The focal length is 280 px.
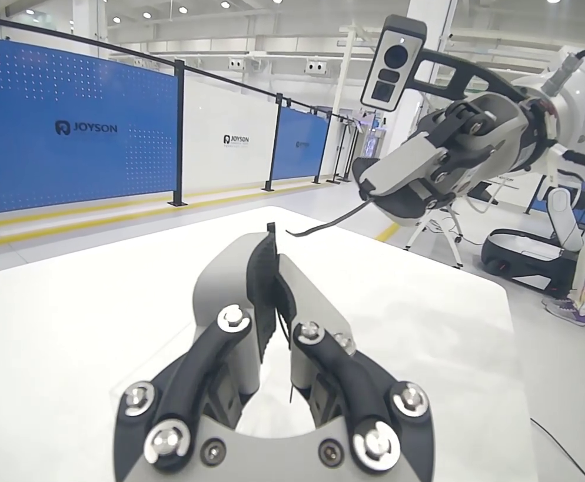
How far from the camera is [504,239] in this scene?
235.8 centimetres

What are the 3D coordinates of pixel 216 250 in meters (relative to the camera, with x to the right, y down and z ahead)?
(-0.132, 0.017, 0.488)

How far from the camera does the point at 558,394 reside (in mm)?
1288

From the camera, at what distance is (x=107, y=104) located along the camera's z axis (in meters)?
1.88

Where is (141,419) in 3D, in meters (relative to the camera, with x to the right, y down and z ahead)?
(-0.036, 0.043, 0.061)

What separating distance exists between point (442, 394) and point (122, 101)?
97.12 inches

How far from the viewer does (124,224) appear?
207.8cm

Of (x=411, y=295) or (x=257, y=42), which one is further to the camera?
(x=257, y=42)

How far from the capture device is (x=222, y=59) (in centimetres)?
520.1

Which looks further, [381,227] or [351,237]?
[381,227]

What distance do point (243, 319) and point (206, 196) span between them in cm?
316.3

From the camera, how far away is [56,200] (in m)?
1.81

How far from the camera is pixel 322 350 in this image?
0.08 metres

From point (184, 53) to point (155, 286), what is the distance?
627.2 cm

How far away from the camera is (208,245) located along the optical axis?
1.649ft

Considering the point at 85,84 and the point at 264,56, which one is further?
the point at 264,56

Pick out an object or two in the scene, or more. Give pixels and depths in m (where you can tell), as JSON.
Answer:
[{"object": "thin black plastic zip tie", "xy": [325, 226]}, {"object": "white worktop", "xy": [66, 327], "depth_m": 0.263}, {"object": "fence", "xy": [55, 121], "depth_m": 1.648}]

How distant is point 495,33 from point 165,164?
491.3 centimetres
